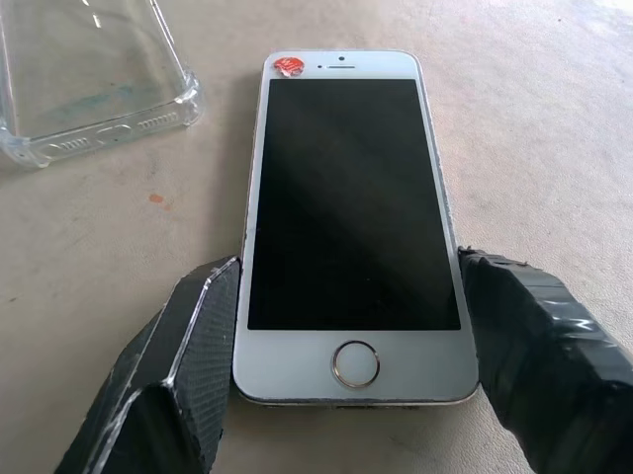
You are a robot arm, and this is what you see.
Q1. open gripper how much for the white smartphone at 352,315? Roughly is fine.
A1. About 6 cm.

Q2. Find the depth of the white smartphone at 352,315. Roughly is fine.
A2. About 9 cm.

